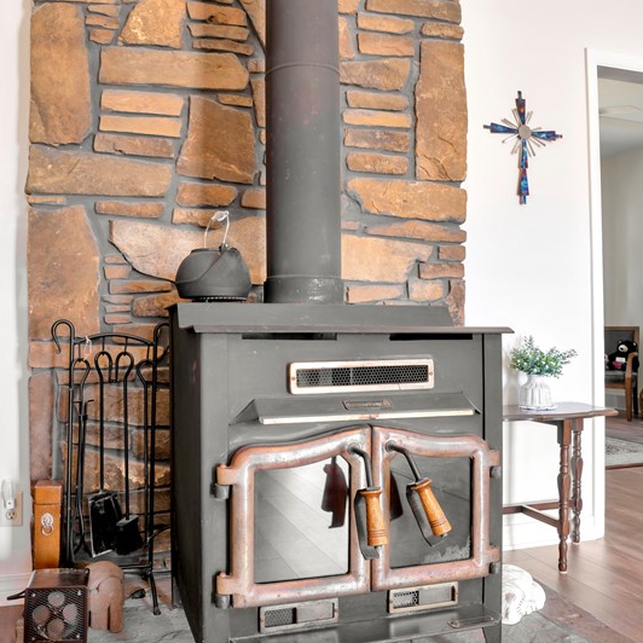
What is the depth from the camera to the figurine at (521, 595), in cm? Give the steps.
Edges: (512, 564), (512, 626)
Actual size across the line of sight ≈ 17.8 cm
Size in the image = 626 - 564 = 62 px
Focal length ≈ 580 px
Distance = focal length × actual size / size in the image = 580 × 17.8 / 62 = 166.5 cm
